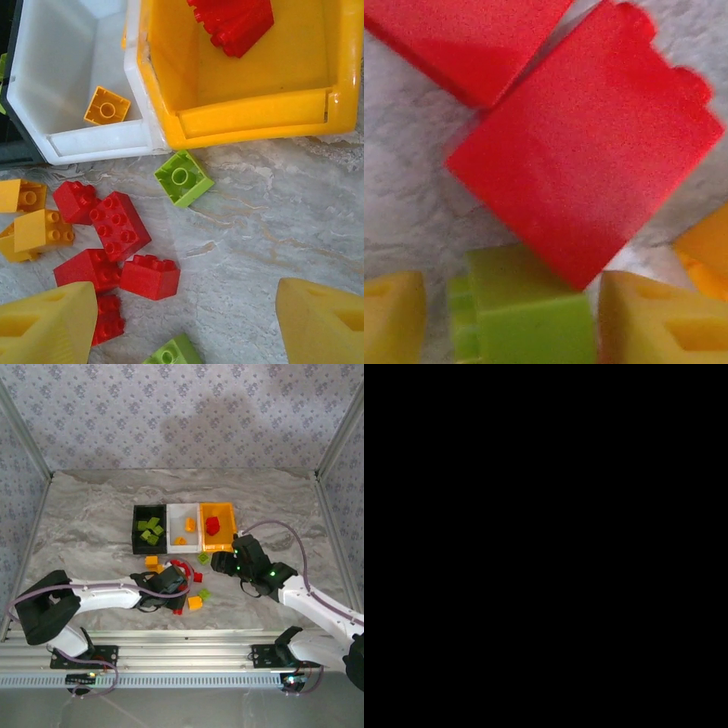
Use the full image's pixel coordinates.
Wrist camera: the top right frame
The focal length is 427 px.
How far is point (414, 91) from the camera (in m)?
0.094
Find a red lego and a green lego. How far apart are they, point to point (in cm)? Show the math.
Red lego: pixel (586, 145), depth: about 6.9 cm
Green lego: pixel (526, 335), depth: about 6.9 cm
Offset across the image: about 3.2 cm
Depth offset = 6.9 - 6.9 = 0.0 cm
Straight-line distance = sqrt(offset across the image^2 + depth offset^2) = sqrt(3.2^2 + 0.0^2) = 3.2 cm
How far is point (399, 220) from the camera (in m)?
0.095
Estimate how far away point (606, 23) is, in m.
0.068
